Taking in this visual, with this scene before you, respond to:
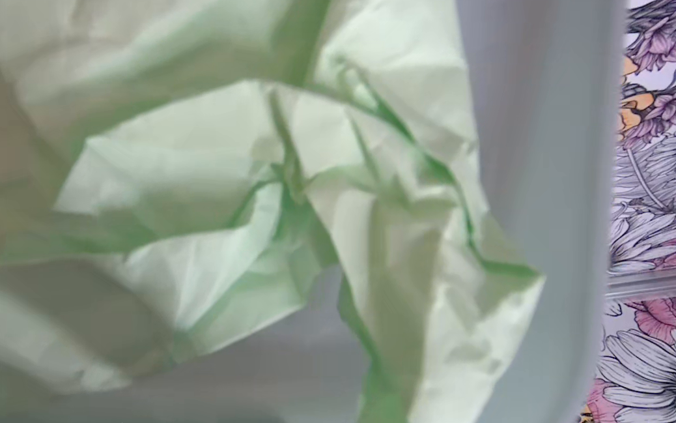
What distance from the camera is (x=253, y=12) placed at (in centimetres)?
6.3

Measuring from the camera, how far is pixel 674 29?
527mm

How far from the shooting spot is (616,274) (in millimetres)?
980

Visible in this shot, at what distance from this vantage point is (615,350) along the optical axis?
96.8cm

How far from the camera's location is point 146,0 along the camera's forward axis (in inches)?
2.17

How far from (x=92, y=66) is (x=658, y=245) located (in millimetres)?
1032

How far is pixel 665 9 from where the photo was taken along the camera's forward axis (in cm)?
50.5

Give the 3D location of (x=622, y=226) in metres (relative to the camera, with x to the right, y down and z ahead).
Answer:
(0.454, 0.027, 0.849)

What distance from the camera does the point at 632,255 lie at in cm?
93.2

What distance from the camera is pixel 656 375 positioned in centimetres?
93.7

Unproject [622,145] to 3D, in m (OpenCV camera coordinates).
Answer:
(0.357, -0.079, 0.674)

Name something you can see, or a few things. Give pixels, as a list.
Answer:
- pale green paper scrap (241, 160)
- grey-blue dustpan (539, 194)
